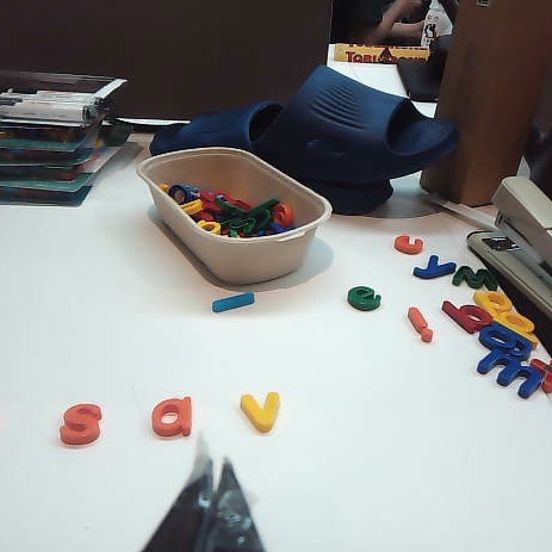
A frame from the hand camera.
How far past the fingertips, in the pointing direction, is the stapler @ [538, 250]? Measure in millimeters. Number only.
288
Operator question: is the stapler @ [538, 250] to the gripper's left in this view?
Nope
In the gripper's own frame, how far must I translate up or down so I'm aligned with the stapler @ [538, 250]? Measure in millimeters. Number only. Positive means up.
-119
